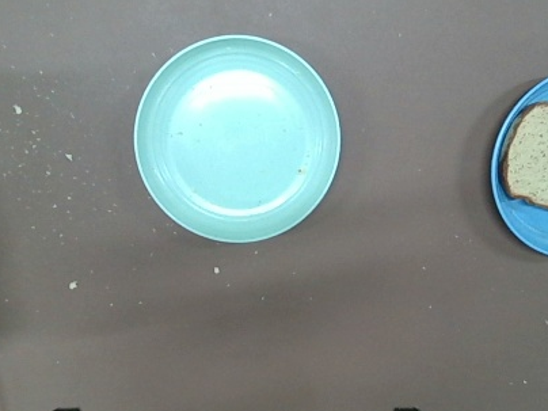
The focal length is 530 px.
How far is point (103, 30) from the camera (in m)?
0.500
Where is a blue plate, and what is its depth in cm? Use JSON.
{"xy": [236, 139], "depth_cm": 52.4}
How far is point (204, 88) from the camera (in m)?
0.511
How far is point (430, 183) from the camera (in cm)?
54.9
